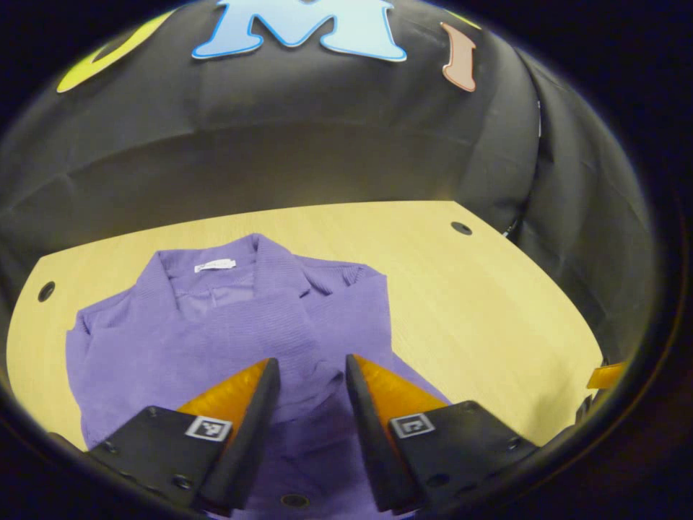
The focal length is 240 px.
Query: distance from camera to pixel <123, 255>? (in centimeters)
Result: I'd estimate 25 cm.
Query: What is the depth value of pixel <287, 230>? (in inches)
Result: The camera is 15 in from pixel <287, 230>.
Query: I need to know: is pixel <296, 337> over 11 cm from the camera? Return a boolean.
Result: true
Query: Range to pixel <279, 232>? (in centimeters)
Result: Looks like 37 cm.
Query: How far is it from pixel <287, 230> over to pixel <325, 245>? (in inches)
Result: Best guess: 3 in.
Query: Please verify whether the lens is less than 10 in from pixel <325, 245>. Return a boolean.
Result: false
